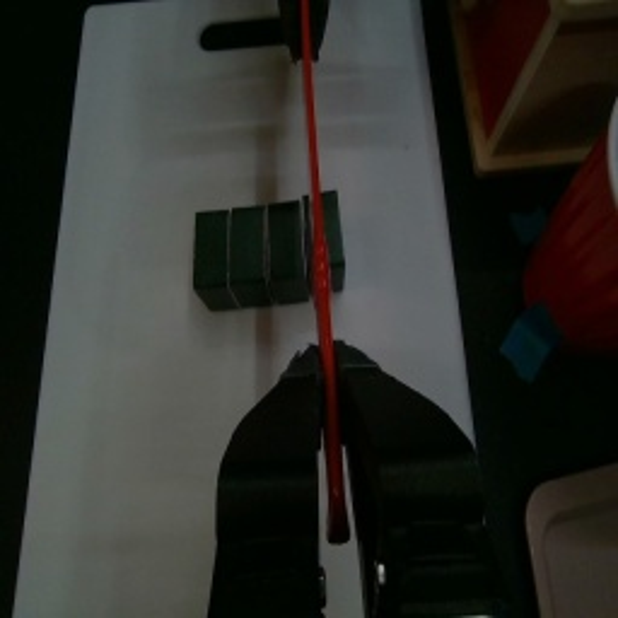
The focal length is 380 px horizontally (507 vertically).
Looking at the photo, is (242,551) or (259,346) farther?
(259,346)

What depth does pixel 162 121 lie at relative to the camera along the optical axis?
0.908ft

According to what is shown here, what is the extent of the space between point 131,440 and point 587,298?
0.259 metres

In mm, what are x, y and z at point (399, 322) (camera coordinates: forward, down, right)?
(238, 6, 55)

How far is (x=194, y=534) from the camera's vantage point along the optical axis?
0.711 feet

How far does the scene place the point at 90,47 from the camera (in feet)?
0.962

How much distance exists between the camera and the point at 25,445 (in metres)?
0.230

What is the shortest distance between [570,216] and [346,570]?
0.600 ft

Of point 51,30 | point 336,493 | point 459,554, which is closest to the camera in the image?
point 459,554

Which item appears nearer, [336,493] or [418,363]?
[336,493]

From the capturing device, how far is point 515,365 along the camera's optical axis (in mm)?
230

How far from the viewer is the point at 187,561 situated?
21.4 centimetres

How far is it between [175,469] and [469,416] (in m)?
0.178

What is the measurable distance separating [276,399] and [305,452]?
22mm

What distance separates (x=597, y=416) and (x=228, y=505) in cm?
24.2

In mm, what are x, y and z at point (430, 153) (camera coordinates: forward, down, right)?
(263, -82, 84)

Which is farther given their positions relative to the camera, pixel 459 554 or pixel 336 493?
pixel 336 493

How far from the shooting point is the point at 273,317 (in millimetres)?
243

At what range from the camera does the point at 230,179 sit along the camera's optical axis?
0.265m

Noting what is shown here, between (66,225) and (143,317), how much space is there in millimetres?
79

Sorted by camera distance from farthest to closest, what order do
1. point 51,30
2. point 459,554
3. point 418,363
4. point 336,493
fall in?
1. point 51,30
2. point 418,363
3. point 336,493
4. point 459,554

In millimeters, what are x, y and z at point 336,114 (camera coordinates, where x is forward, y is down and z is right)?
(272, -106, 18)

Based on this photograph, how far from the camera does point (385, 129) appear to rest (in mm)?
269
